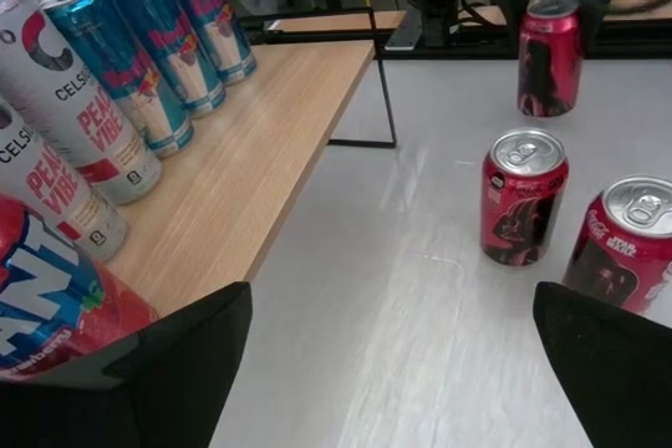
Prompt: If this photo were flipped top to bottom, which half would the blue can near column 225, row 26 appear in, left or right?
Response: Left.

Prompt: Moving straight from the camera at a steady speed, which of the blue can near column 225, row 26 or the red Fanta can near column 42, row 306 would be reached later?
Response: The blue can.

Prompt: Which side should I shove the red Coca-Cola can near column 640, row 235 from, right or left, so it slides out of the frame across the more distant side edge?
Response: Right.

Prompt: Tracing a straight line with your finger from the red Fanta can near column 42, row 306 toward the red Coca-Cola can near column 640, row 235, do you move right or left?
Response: Right.

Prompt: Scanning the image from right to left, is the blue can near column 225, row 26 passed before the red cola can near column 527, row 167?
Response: No.

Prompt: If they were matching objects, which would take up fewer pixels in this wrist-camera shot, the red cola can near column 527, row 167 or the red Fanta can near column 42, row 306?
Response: The red cola can.

